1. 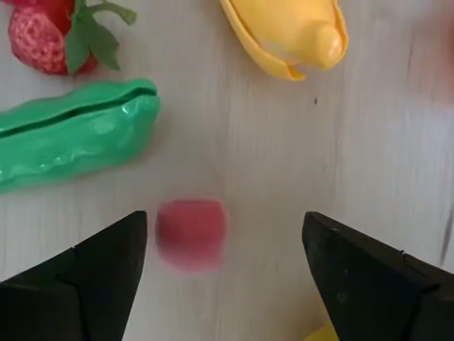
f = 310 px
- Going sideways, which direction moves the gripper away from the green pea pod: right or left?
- Right.
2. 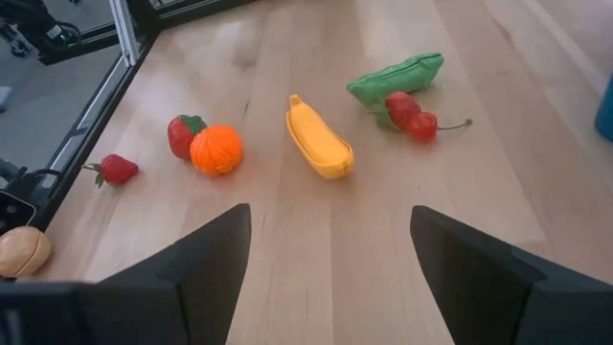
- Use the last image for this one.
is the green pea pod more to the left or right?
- Right.
